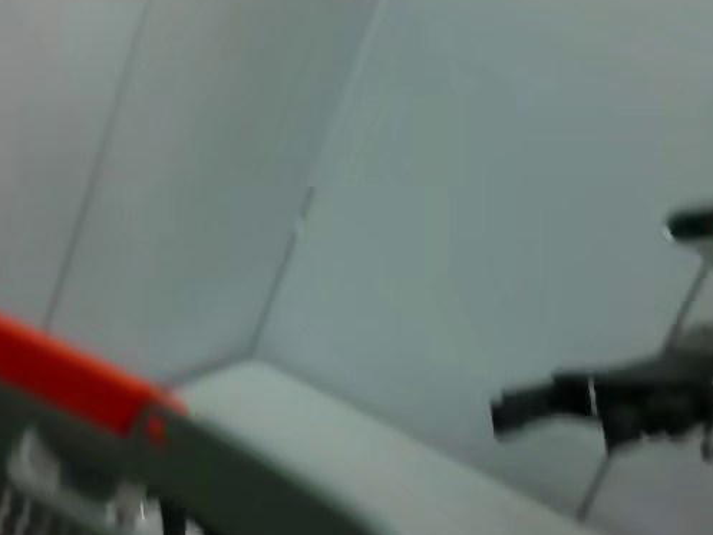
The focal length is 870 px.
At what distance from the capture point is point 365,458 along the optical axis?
824 mm

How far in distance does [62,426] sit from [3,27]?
0.226m

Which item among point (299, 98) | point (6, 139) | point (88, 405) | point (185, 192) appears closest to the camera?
point (88, 405)

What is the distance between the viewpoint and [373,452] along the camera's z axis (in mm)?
845

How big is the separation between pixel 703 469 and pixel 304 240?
45.5 centimetres

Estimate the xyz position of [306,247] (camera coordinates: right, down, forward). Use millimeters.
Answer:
(-55, -22, 950)

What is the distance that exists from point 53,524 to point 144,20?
33.3cm

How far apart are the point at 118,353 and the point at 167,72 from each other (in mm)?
244

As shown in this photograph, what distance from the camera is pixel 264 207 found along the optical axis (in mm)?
852

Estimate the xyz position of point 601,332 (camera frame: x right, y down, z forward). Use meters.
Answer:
(0.238, 0.063, 0.864)

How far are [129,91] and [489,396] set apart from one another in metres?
0.502

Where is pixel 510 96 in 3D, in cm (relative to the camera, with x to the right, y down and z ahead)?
(15.0, -16.8, 86.5)

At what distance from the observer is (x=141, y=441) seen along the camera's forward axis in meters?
0.351

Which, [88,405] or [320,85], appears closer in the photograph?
[88,405]

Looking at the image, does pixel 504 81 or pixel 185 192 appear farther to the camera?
pixel 504 81

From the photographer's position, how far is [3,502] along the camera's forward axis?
0.371m

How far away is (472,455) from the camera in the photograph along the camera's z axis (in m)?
0.919

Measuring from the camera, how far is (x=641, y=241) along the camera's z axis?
0.844 m

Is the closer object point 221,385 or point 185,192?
point 185,192

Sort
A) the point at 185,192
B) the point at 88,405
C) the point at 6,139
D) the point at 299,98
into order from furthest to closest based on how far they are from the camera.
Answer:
the point at 299,98, the point at 185,192, the point at 6,139, the point at 88,405

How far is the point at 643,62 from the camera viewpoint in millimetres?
826

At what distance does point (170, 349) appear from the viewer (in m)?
0.801

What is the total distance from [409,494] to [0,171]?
0.461m
